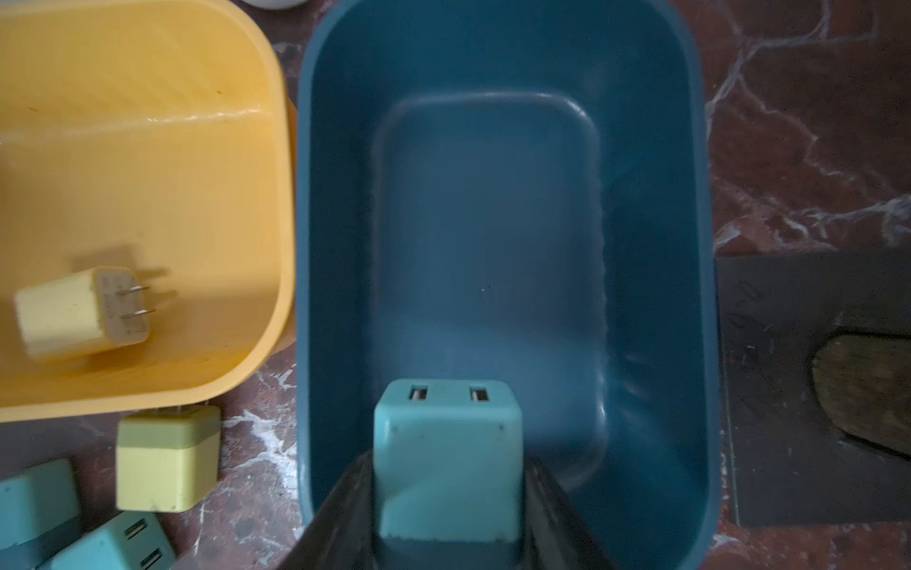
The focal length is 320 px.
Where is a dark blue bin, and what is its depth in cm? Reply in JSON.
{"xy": [656, 246], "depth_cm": 14.8}
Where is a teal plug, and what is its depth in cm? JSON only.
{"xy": [446, 463], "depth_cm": 8.2}
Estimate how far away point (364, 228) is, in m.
0.185
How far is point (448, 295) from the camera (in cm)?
18.9
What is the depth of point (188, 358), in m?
0.187
